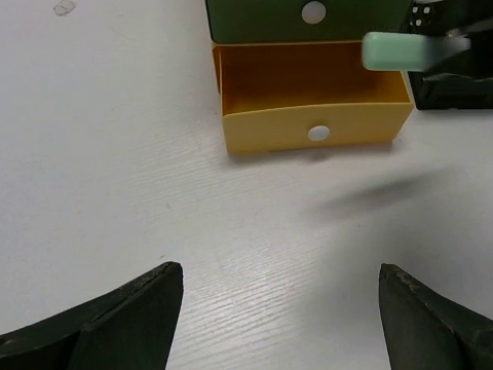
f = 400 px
The approach-axis offset between the TCP and the open yellow drawer near [280, 131] is twenty-four centimetres.
